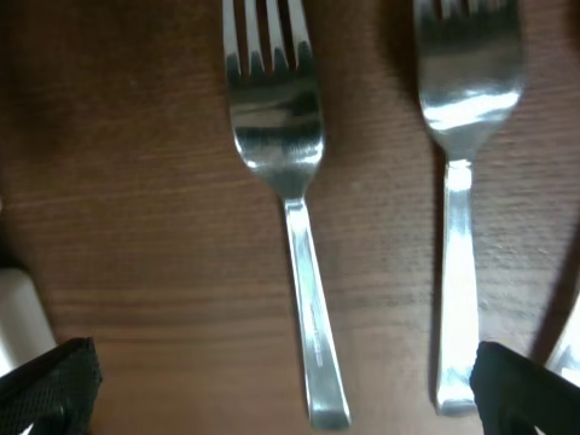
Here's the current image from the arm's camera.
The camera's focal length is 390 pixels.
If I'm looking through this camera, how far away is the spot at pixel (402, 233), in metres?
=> 0.141m
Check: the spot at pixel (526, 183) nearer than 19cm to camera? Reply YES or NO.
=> YES
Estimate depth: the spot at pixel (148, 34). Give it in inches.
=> 4.7in
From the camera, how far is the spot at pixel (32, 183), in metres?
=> 0.141m
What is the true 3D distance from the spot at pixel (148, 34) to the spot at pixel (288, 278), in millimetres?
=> 96mm
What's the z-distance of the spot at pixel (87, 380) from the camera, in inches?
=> 3.5in
